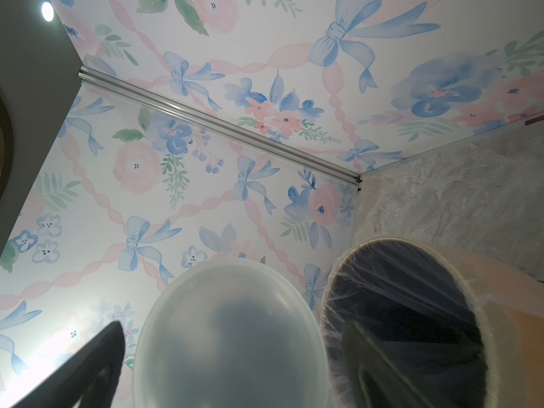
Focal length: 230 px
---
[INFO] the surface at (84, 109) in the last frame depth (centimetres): 59.0
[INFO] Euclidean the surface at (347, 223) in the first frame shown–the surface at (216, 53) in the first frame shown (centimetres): 66.5
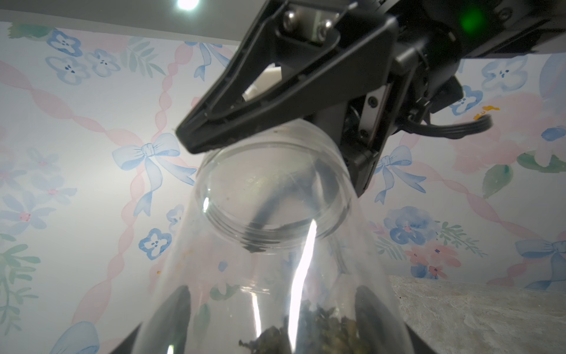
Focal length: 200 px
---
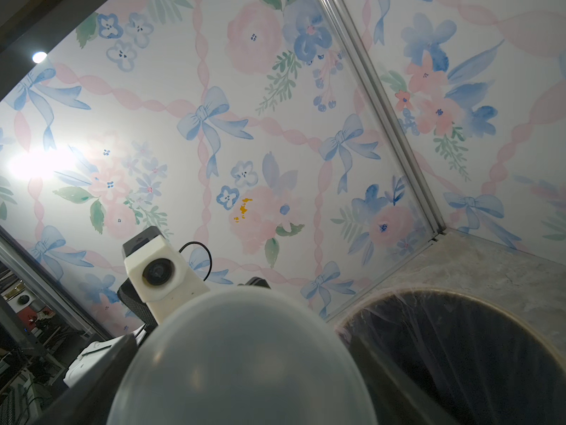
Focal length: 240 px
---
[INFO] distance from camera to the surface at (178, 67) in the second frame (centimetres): 57.3
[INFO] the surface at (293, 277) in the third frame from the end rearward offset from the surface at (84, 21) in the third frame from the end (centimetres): 31.0
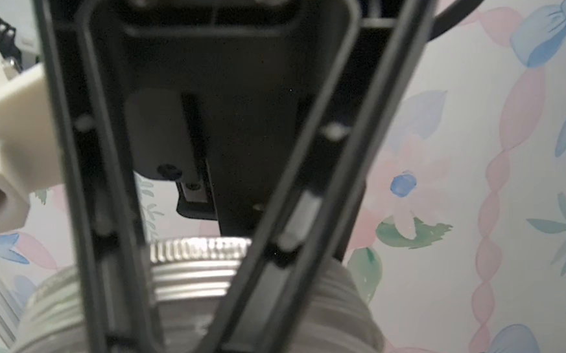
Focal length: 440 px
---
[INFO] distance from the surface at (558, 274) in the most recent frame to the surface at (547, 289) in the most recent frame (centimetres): 2.0
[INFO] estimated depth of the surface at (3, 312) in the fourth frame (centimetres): 61.2
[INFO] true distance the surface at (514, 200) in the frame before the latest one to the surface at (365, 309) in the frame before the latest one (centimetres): 44.2
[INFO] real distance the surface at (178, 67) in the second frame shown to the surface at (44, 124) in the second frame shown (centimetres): 32.4
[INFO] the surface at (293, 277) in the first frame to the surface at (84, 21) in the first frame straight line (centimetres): 84.7
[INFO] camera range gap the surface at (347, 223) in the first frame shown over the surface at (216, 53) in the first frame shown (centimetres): 38.9
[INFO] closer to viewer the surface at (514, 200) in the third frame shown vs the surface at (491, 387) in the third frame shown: surface at (491, 387) in the third frame shown
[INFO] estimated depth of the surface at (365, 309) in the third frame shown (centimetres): 37.2
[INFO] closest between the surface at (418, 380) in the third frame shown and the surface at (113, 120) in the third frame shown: surface at (418, 380) in the third frame shown
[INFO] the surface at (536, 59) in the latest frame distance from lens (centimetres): 56.4
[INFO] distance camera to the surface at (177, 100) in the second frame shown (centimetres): 55.1
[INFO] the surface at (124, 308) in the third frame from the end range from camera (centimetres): 39.1
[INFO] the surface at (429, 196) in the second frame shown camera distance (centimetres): 60.0
